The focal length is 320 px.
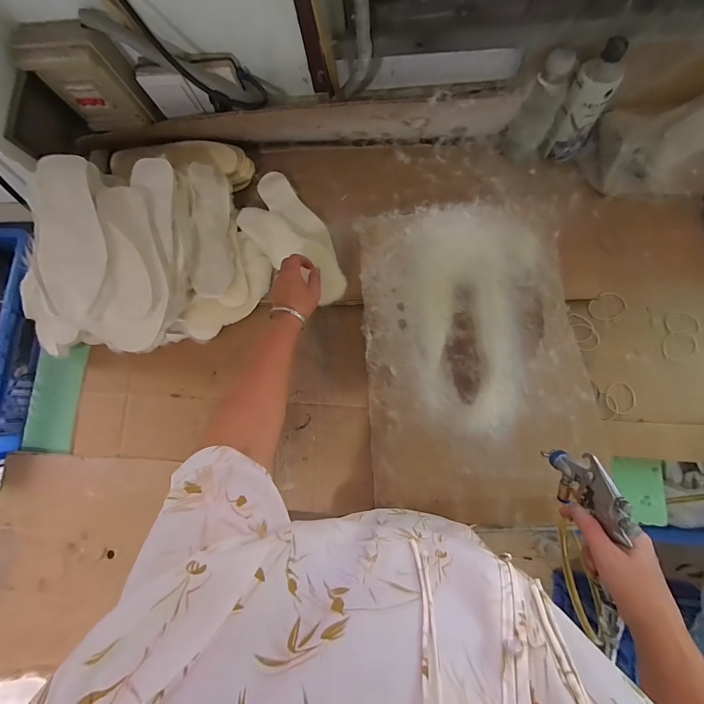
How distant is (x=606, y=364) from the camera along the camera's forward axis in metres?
0.542

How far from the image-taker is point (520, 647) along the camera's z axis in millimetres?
233

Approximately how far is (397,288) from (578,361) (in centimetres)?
33.3

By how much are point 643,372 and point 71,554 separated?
43.17 inches

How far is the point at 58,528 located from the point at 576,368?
3.332 ft

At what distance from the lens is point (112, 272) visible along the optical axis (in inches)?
19.07

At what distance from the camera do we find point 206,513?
10.51 inches

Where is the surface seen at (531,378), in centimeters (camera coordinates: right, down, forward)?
(30.7, 4.4, 54.6)

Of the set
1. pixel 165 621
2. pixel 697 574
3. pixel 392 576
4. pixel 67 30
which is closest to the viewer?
pixel 165 621

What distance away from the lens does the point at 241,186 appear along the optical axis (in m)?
0.672

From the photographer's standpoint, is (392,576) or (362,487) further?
(362,487)

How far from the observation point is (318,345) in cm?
61.1

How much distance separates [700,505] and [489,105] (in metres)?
0.921

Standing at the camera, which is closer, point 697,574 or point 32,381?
point 32,381

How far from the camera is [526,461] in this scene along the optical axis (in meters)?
0.535

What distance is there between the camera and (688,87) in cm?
54.0

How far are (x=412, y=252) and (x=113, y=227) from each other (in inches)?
18.95

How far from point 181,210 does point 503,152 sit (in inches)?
25.24

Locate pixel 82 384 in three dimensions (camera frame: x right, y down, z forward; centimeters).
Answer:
(-55.7, 6.5, 69.0)

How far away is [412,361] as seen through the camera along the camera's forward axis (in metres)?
0.577

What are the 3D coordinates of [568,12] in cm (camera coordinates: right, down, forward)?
(31.9, -49.8, 45.5)

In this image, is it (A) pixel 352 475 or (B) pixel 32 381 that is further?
(B) pixel 32 381

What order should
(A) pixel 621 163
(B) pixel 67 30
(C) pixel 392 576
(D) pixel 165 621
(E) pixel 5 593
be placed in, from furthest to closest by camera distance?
(E) pixel 5 593
(A) pixel 621 163
(B) pixel 67 30
(C) pixel 392 576
(D) pixel 165 621
